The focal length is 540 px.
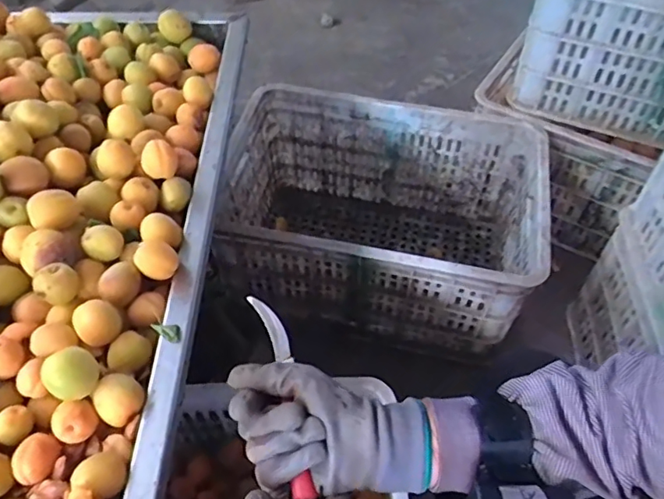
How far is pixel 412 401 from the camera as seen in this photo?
38.8 cm

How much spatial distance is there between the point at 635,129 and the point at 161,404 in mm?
859

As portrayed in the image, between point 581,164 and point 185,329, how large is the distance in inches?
30.65

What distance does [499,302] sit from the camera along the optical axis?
2.633ft

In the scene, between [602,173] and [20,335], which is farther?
[602,173]

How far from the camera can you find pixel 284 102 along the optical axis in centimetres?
104.2

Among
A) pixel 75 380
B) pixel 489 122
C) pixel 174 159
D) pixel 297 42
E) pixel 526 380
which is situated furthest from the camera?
pixel 297 42

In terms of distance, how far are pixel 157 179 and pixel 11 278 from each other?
177 mm

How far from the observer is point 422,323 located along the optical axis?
0.928 metres

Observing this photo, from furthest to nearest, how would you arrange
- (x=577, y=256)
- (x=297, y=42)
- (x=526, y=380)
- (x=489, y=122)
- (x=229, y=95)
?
1. (x=297, y=42)
2. (x=577, y=256)
3. (x=489, y=122)
4. (x=229, y=95)
5. (x=526, y=380)

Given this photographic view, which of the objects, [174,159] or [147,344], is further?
[174,159]

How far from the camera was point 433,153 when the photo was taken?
104.5 cm

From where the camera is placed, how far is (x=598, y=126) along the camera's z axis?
92.5 centimetres

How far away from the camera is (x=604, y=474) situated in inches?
14.33

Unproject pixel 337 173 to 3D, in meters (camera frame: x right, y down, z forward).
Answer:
(0.012, -0.161, 1.147)

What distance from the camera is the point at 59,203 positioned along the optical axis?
536 mm

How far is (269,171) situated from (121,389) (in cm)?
75.3

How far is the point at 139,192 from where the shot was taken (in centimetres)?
57.6

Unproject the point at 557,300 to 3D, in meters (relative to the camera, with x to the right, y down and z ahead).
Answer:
(0.421, 0.095, 1.010)

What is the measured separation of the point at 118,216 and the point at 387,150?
0.628 m

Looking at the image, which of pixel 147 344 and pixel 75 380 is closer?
pixel 75 380

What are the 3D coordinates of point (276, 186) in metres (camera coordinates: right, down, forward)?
(-0.122, -0.138, 1.189)

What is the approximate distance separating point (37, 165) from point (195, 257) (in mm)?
198
